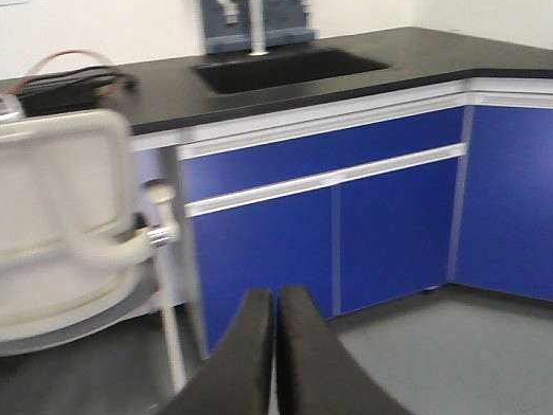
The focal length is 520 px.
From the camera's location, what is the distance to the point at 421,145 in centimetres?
140.1

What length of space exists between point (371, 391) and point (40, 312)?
3.527 feet

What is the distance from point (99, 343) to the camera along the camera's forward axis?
1.636 m

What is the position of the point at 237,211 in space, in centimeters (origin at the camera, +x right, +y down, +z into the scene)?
(-9.5, 0.9, 128.3)

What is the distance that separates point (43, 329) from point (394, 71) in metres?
1.027

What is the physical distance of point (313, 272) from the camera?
1.449m

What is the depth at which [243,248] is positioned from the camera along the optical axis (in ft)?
4.372

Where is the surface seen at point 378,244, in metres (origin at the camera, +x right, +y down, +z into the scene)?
(0.292, 0.104, 1.491)

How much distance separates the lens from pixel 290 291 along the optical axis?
0.366ft

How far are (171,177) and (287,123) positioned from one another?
31.5cm

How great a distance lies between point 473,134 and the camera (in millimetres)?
1435

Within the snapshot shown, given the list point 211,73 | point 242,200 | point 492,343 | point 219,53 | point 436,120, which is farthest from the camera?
point 219,53

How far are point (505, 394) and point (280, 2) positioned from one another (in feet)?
4.490

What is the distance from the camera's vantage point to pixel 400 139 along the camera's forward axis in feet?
4.492

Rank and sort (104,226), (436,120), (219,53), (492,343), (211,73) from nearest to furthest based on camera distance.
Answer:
1. (104,226)
2. (436,120)
3. (492,343)
4. (211,73)
5. (219,53)

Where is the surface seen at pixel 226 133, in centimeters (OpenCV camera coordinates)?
(-11.5, -16.9, 118.5)

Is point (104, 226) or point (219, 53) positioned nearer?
point (104, 226)

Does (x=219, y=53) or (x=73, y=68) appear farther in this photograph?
(x=219, y=53)

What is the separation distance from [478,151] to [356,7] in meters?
0.812

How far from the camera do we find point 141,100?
1.276 meters

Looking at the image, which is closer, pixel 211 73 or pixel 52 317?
pixel 52 317

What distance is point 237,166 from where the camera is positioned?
1.233 metres

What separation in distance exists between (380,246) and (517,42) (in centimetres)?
74.0
